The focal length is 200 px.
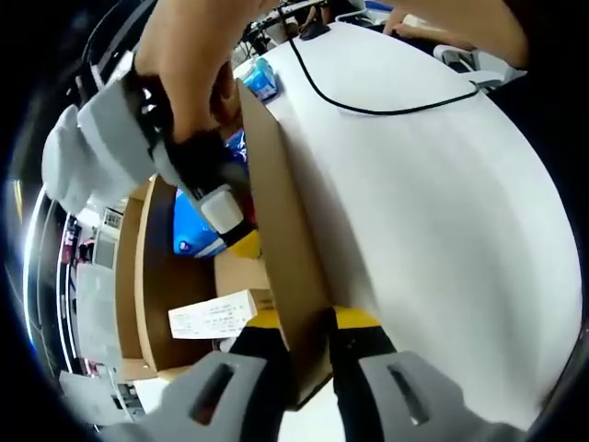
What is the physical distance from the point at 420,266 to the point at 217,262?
21.4 cm

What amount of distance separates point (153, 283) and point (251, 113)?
19.2 centimetres

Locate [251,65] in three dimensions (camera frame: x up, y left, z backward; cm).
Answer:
(27.9, 9.8, -24.9)

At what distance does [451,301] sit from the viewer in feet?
0.350

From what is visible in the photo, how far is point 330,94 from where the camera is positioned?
0.743 feet

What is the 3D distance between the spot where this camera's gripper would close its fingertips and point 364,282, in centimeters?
5.1

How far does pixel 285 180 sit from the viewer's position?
0.174m

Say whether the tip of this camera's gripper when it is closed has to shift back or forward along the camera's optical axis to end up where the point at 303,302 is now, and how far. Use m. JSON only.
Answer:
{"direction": "back", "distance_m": 0.026}

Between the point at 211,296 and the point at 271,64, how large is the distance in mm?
521

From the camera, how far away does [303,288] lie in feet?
0.352

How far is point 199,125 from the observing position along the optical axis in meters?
0.078

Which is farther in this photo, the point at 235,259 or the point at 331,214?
the point at 235,259

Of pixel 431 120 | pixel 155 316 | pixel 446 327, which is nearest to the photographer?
pixel 446 327

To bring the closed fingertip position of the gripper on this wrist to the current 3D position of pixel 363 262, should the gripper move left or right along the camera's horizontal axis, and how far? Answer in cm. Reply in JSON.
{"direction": "right", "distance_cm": 4.7}

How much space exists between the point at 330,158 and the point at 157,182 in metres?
0.218

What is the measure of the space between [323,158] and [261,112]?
9.0cm

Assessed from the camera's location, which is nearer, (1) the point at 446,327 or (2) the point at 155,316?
(1) the point at 446,327

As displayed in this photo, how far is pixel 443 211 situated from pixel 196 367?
181mm

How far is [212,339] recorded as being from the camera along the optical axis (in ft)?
0.549

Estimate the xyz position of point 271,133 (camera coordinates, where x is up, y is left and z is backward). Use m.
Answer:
(0.099, 0.040, -0.194)

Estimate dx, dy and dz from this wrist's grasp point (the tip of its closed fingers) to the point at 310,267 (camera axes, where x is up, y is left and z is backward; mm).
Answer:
(19, -5, -12)

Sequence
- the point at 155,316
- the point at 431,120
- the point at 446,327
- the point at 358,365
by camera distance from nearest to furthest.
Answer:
the point at 358,365
the point at 446,327
the point at 155,316
the point at 431,120

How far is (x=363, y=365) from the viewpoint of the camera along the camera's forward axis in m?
0.052

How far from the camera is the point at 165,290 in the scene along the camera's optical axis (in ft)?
0.495

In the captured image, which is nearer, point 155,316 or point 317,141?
point 155,316

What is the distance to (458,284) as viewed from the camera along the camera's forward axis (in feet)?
0.354

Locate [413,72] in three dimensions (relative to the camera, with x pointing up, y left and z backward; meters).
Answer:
(0.215, -0.151, -0.181)
